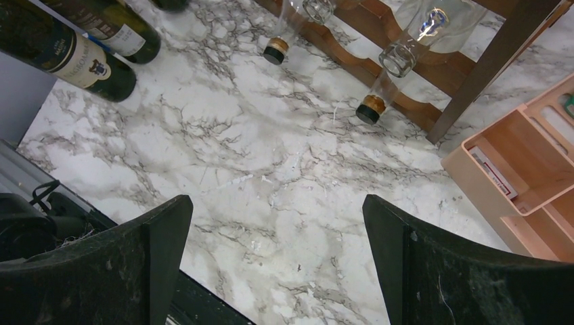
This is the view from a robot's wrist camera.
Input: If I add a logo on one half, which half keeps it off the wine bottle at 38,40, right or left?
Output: Right
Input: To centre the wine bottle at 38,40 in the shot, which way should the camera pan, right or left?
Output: Left
